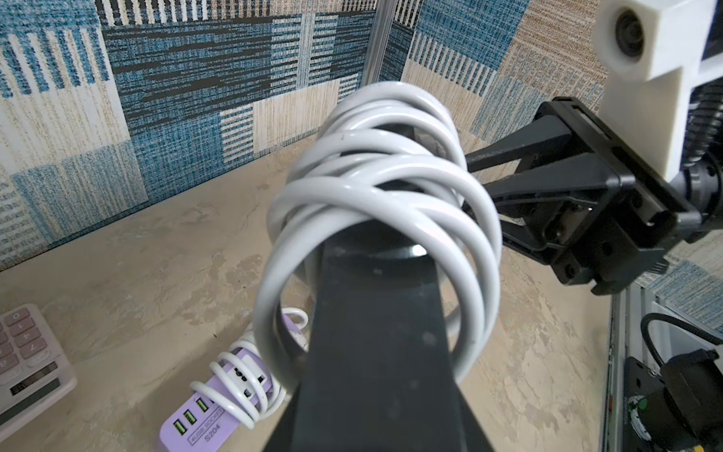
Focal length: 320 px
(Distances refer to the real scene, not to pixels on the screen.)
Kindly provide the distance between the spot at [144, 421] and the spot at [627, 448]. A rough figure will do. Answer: 58 cm.
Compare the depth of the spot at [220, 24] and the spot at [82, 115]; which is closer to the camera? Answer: The spot at [82, 115].
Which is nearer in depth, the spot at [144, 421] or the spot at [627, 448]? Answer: The spot at [144, 421].
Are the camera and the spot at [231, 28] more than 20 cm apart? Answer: Yes.
